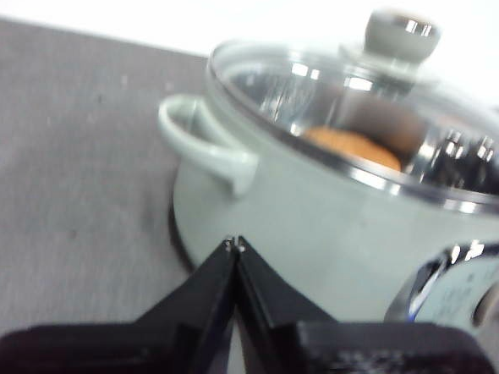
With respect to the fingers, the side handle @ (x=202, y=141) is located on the left.
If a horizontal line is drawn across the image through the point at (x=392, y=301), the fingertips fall above it.
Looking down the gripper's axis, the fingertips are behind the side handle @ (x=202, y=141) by 3.5in.
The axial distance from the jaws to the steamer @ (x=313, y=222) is 1.9in.
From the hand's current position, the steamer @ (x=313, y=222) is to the right.
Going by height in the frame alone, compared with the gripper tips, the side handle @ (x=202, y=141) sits higher.
